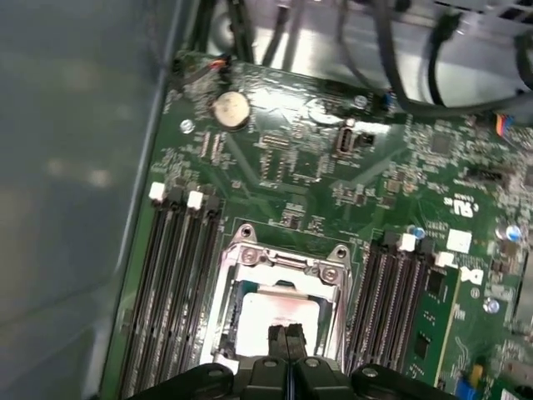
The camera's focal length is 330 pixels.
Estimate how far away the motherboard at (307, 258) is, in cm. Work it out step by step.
Actual size ≈ 23.3 cm
Endpoints: (137, 223), (519, 302)
Apparent size = √((519 − 137)² + (302 − 223)²) = 390 px
Depth = focal length × actual size / apparent size = 330 × 23.3 / 390 = 19.7 cm
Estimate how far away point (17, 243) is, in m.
0.103
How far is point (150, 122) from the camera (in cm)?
18.7
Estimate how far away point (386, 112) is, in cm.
19.6
